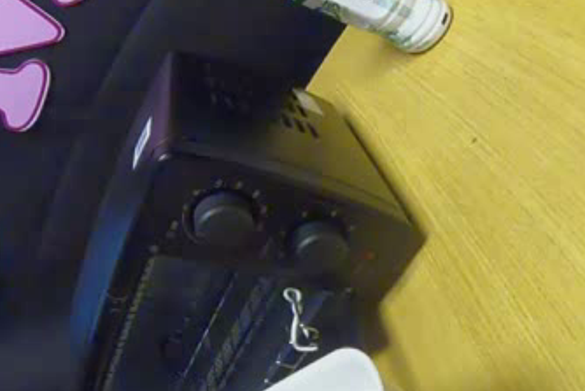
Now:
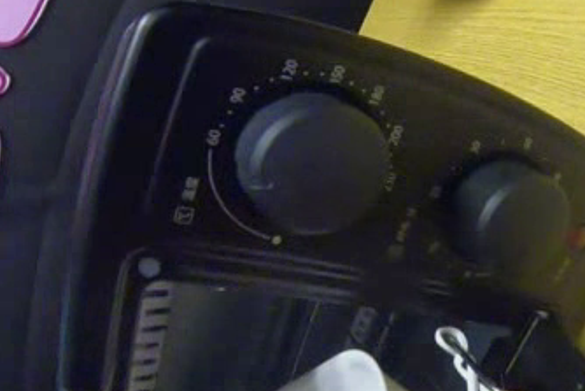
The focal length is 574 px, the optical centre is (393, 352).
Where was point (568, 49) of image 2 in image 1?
[433, 117]
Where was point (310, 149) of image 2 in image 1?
[218, 219]
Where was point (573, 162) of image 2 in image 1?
[359, 217]
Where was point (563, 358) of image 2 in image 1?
[341, 311]
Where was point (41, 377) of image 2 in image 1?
[50, 259]
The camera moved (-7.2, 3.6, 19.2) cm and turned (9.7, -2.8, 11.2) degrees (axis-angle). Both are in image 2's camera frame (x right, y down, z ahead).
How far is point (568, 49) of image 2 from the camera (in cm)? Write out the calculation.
Match in image 1: (433, 117)
Lens distortion: too large to triangulate
Depth: about 24.4 cm
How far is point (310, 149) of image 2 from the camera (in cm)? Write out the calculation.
Match in image 1: (218, 219)
Lens distortion: too large to triangulate
Depth: about 11.3 cm
